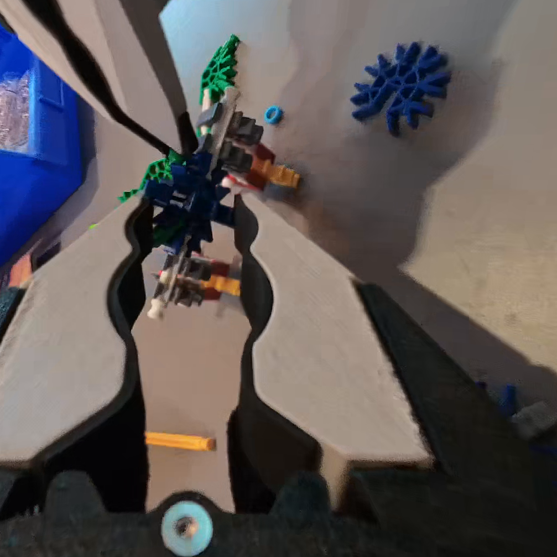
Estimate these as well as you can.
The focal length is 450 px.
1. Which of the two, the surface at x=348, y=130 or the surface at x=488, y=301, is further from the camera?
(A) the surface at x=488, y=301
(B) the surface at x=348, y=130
(B) the surface at x=348, y=130
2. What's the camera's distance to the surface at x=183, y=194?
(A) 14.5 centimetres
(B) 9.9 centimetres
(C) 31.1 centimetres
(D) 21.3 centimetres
(A) 14.5 centimetres
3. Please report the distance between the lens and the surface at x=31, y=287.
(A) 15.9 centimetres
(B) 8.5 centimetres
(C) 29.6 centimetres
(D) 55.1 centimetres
(B) 8.5 centimetres
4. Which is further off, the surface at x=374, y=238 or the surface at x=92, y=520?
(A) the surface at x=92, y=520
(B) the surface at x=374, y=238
(B) the surface at x=374, y=238
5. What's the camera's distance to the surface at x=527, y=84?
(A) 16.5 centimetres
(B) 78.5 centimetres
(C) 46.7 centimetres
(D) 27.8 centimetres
(A) 16.5 centimetres
